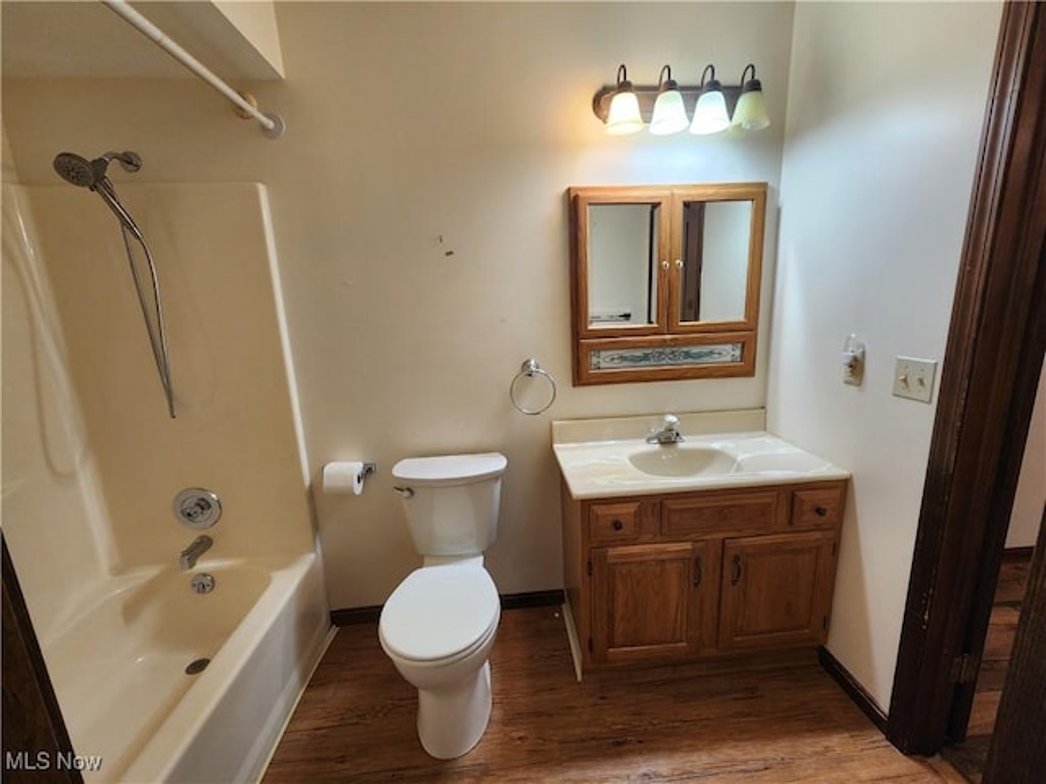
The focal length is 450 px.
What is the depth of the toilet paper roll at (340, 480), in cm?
178.3
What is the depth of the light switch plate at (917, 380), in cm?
125.2
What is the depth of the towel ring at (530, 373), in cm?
188.6
